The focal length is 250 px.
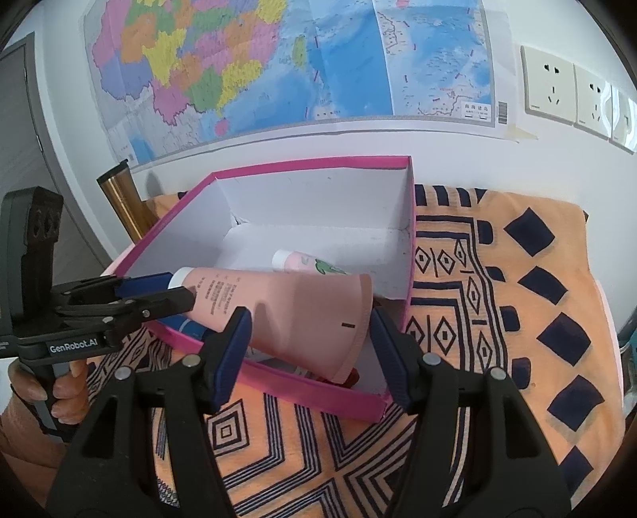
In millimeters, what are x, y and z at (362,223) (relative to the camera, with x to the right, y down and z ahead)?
(73, -36, 325)

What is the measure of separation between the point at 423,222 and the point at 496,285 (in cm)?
12.5

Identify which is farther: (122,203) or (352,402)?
(122,203)

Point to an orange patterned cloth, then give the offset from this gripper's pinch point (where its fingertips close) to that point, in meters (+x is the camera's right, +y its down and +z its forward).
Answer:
(497, 319), offset (0.191, 0.033, 0.059)

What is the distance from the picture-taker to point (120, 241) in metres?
1.045

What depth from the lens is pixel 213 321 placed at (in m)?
0.151

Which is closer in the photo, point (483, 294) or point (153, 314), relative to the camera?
point (153, 314)

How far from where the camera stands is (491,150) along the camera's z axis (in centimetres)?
22.4

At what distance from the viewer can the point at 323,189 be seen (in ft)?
1.013

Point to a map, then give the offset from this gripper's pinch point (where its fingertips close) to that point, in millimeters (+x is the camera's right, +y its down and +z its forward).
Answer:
[278, 68], offset (-42, -283, 134)

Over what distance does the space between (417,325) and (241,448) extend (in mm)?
200

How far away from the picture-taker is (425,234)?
11.62 inches

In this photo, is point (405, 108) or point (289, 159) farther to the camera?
point (289, 159)

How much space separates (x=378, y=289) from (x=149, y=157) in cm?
59.3

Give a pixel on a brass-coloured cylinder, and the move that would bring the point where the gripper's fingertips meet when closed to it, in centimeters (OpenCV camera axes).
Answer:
(123, 199), offset (-40.4, -14.7, 28.4)

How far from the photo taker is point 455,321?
0.205 m

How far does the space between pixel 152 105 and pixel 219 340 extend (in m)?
0.539

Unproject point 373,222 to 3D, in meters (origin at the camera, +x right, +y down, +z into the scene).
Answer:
(0.086, -0.037, 0.318)

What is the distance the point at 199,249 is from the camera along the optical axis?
0.345m

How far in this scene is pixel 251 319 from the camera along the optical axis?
11.3 centimetres
